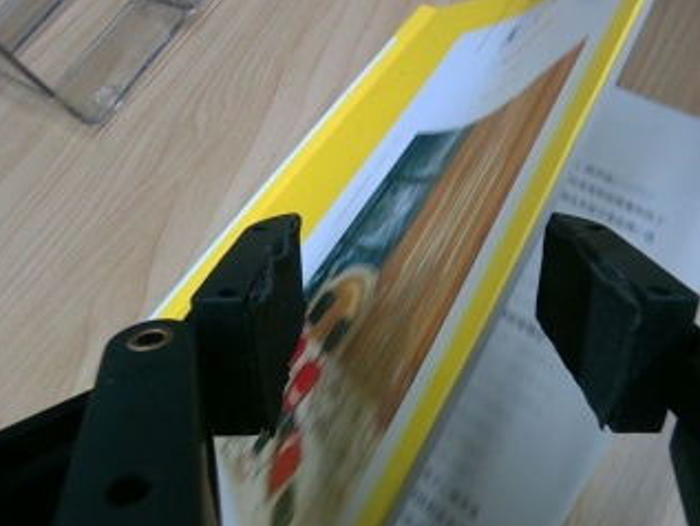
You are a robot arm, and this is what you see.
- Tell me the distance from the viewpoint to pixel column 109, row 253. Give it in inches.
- 8in
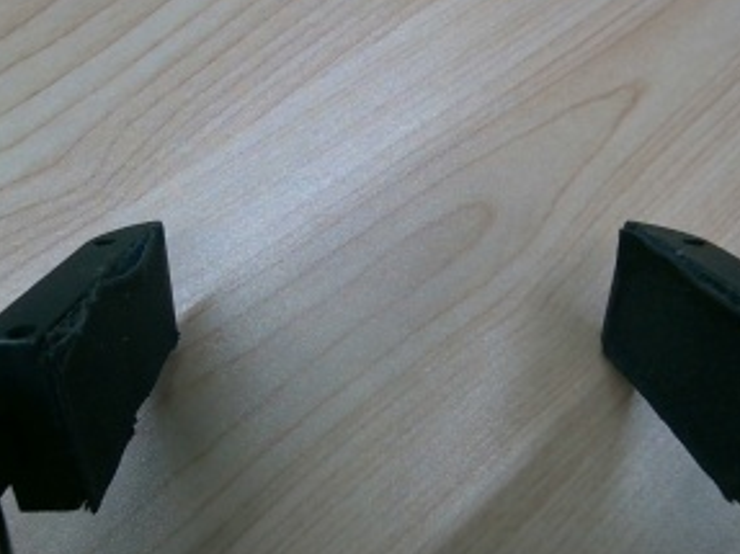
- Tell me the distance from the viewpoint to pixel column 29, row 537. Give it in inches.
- 3in
